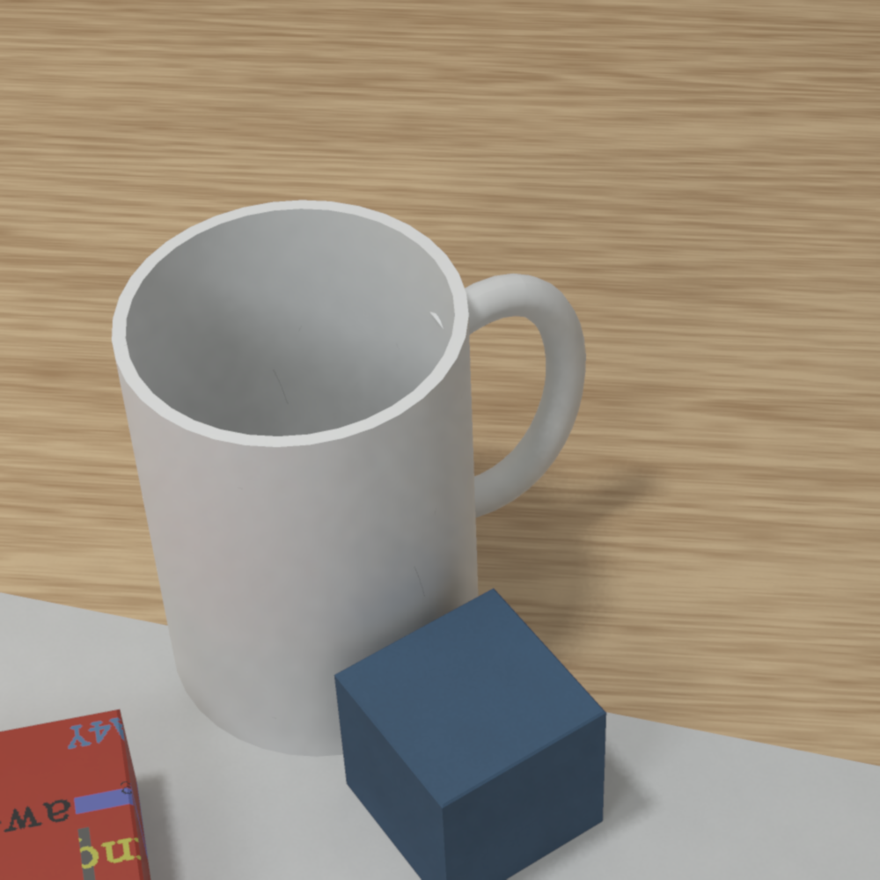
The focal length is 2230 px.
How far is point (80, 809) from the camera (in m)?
0.50
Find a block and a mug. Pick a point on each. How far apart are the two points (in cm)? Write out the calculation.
Block: pixel (473, 744), depth ≈ 49.1 cm
Mug: pixel (330, 507), depth ≈ 47.9 cm
Gap across the image ≈ 6.1 cm
Depth gap = 49.1 − 47.9 = 1.2 cm
Total distance = √(gap across the image² + depth gap²) = √(6.1² + 1.2²) = 6.2 cm
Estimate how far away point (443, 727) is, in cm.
49.5
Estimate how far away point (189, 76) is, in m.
0.73
